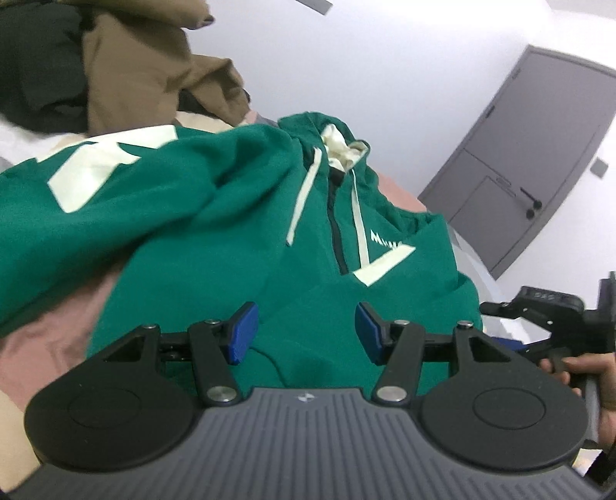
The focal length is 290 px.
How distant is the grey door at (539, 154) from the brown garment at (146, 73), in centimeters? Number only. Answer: 170.6
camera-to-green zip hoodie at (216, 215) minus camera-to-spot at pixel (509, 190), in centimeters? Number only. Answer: -102.8
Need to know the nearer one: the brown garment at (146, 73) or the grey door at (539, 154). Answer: brown garment
